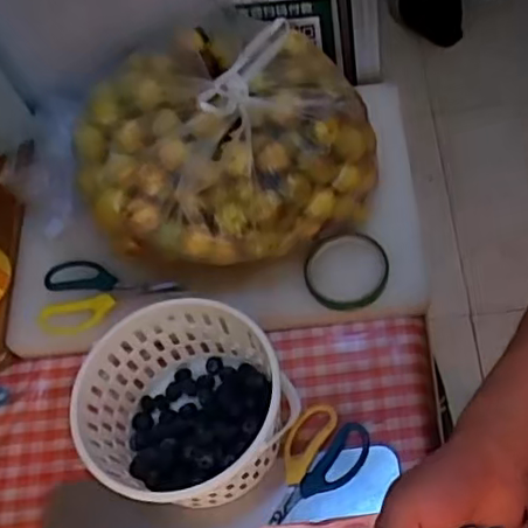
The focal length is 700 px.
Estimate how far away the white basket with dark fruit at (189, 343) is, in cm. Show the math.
Opposite edges: (69, 402), (299, 402)
True size: about 21.3 cm
Apparent size = 299 - 69 = 230 px
Distance from the camera = focal length * true size / apparent size = 700 * 21.3 / 230 = 64.8 cm
